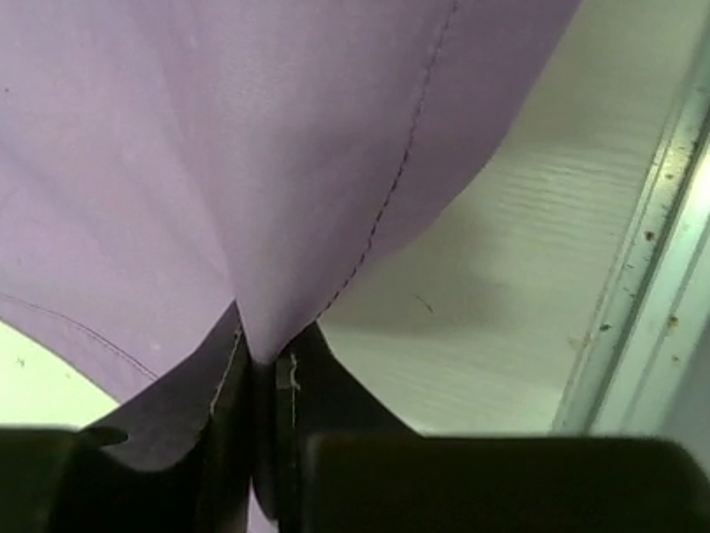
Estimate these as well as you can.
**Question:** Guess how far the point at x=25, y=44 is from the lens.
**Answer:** 22.5 centimetres

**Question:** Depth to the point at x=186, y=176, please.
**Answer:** 22.5 centimetres

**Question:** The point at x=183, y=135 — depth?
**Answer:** 21.8 centimetres

